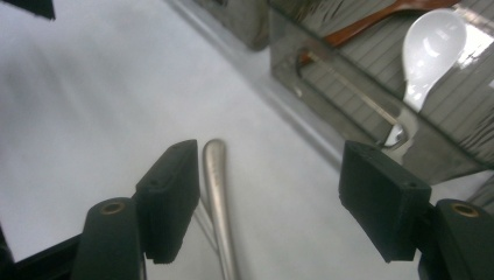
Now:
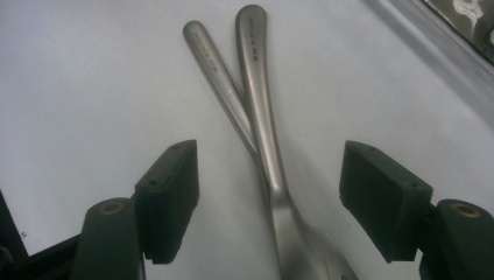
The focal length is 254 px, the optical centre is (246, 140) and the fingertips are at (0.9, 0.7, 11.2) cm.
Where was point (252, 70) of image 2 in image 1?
[215, 191]
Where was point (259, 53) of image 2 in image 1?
[219, 178]
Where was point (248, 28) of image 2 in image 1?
[211, 159]
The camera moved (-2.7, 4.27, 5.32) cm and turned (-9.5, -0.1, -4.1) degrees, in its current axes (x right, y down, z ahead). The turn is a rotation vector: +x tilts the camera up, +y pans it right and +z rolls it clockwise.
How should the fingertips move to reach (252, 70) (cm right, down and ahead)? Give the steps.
Same point in image 1: (215, 191)
Lens distortion: small
With the camera's turn undone = (215, 191) rotated by (9.5, 0.1, 4.1) degrees = (214, 146)
Parallax in y = 146 - 70 = 76 px
Pixels from centre = 146 - 140 = 6 px
Depth = (focal length * move down - pixels from centre * move ahead) / parallax = (254 * 4.27 - 6 * 5.32) / 76 = (1084.58 - 31.92) / 76 = 1052.66 / 76 = 13.9 cm
Right of the camera = (x - centre x) * depth / focal length = (252 - 246) * 13.9 / 254 = 0.3 cm
Down from the camera = (y - centre y) * depth / focal length = (70 - 140) * 13.9 / 254 = -3.8 cm
Offset = (right, down, depth) - fingertips = (0.3, -3.8, 13.9) - (0.9, 0.7, 11.2) = (-0.6, -4.5, 2.7) cm
Would the fingertips close on that exact spot? no
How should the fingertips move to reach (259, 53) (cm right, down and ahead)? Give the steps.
Same point in image 1: (219, 178)
Lens distortion: small
With the camera's turn undone = (219, 178) rotated by (9.5, 0.1, 4.1) degrees = (219, 134)
Parallax in y = 134 - 53 = 81 px
Pixels from centre = 134 - 140 = -6 px
Depth = (focal length * move down - pixels from centre * move ahead) / parallax = (254 * 4.27 - (-6) * 5.32) / 81 = (1084.58 - (-31.92)) / 81 = 1116.5 / 81 = 13.8 cm
Right of the camera = (x - centre x) * depth / focal length = (259 - 246) * 13.8 / 254 = 0.7 cm
Down from the camera = (y - centre y) * depth / focal length = (53 - 140) * 13.8 / 254 = -4.7 cm
Offset = (right, down, depth) - fingertips = (0.7, -4.7, 13.8) - (0.9, 0.7, 11.2) = (-0.2, -5.4, 2.6) cm
Would the fingertips close on that exact spot? no
